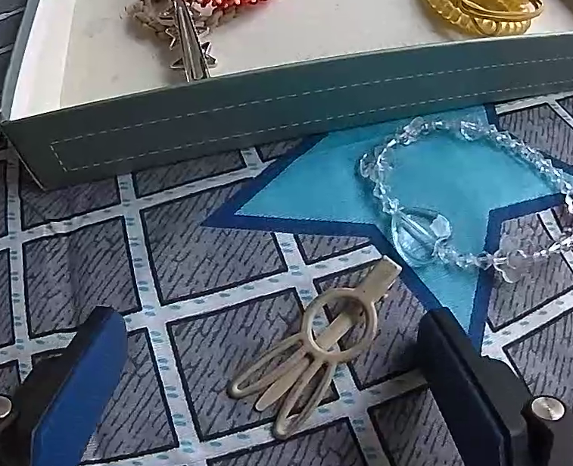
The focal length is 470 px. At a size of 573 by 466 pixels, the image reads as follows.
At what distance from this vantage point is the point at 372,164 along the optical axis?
150mm

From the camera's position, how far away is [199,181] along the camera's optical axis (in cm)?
14.8

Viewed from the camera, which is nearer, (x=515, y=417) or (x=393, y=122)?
(x=515, y=417)

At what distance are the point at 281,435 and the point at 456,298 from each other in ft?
0.203

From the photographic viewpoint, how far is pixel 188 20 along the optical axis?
170 mm

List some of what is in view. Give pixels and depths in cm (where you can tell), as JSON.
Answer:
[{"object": "clear bead chain", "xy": [463, 195]}, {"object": "metal clip", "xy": [187, 43], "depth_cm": 16.6}, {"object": "beige hair clip", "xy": [319, 346], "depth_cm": 12.0}, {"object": "teal tray", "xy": [327, 111], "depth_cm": 14.8}, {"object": "yellow coil", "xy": [478, 1]}]

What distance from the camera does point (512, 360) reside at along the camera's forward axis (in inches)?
4.66

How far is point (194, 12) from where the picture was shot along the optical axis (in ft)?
0.571

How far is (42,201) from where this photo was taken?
5.71 inches

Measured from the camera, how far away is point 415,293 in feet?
0.426

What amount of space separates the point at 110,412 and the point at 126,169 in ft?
0.258

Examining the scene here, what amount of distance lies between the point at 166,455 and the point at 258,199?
8.0cm

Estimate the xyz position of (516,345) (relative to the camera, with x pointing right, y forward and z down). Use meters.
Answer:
(0.066, 0.121, 0.034)

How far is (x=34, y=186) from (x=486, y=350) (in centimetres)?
15.5

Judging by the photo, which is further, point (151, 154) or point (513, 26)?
point (513, 26)

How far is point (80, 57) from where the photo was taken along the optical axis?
0.181 meters

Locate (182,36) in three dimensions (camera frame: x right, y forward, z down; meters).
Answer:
(-0.040, 0.167, -0.076)

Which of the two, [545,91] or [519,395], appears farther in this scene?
[545,91]
